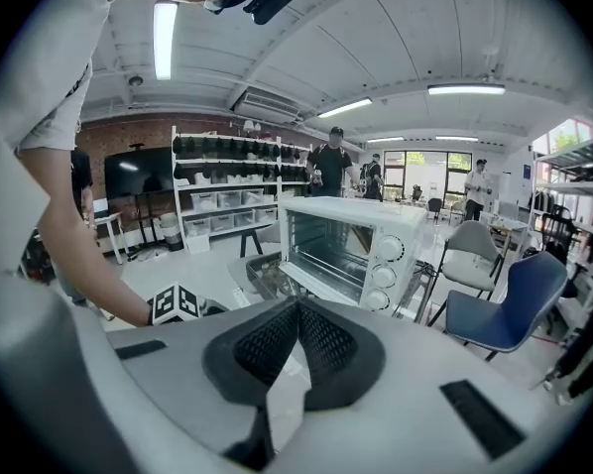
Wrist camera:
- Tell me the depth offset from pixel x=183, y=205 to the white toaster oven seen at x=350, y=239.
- My estimate is -191.9 centimeters.
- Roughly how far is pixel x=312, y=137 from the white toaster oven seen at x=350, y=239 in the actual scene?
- Best guess: 489.5 centimeters.
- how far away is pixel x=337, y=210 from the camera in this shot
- About 36.2 centimeters from the camera.
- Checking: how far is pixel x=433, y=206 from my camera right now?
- Pixel x=433, y=206 sits about 379.0 centimeters away.
